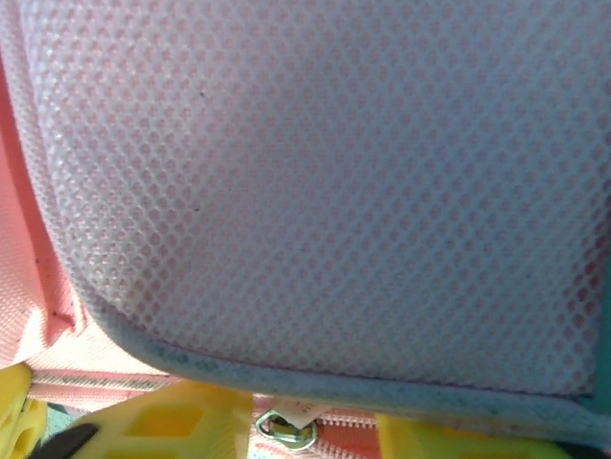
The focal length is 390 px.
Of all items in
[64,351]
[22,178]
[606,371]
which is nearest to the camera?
[606,371]

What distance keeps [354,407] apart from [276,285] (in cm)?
2.4

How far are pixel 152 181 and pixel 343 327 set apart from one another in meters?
0.038

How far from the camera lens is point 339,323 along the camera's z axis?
0.063 meters

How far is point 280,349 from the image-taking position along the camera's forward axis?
0.213ft

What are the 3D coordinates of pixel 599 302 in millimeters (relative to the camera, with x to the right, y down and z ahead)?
(44, 11, 57)

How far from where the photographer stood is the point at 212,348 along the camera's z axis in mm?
67

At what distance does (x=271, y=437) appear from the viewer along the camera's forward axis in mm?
91

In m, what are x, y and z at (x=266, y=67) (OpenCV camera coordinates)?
(-0.006, -0.023, 0.057)

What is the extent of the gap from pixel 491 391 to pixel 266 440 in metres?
0.059

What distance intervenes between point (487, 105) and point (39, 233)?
10.2 centimetres

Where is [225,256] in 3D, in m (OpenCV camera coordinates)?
(-0.013, 0.004, 0.065)

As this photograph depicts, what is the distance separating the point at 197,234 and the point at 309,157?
22 mm

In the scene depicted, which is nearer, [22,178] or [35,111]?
[35,111]

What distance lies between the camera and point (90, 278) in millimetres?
68

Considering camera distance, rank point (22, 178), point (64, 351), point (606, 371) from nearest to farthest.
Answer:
point (606, 371), point (22, 178), point (64, 351)

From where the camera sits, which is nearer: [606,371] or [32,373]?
[606,371]

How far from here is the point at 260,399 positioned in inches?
3.48

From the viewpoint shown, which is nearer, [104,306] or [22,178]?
[104,306]

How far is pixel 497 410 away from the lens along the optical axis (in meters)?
0.058

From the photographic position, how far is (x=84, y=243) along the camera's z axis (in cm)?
6.7

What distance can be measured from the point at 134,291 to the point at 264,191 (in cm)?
3.0

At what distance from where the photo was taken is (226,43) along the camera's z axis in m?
0.057
